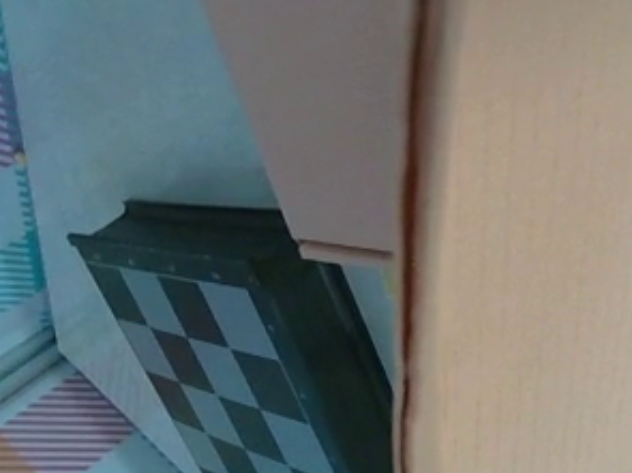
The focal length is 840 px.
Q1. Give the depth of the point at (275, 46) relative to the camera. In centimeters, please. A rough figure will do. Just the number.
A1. 28

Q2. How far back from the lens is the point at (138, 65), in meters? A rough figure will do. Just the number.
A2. 0.43

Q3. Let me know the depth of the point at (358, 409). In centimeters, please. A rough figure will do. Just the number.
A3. 42

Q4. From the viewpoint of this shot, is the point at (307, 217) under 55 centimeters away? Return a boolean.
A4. true

